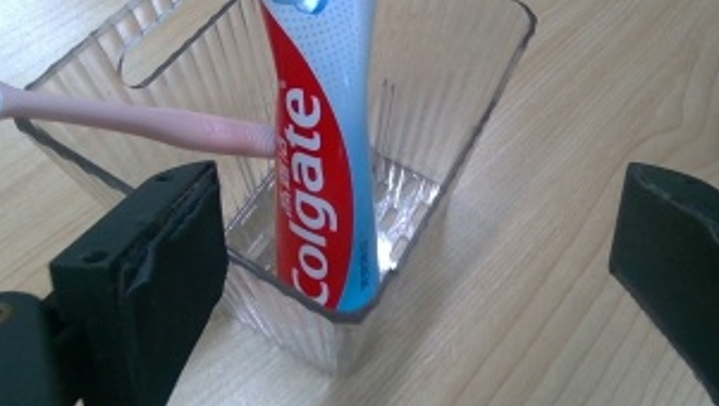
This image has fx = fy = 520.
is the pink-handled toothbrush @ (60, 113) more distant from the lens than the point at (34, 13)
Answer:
no
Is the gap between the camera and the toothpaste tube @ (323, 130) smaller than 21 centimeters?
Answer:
yes
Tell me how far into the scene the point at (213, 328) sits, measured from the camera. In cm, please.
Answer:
about 20.9 centimeters
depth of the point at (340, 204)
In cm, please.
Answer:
about 15.5 centimeters
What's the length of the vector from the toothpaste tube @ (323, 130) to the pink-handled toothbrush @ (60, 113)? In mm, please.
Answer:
about 62 millimeters
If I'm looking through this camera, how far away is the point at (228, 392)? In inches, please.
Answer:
about 7.8 inches
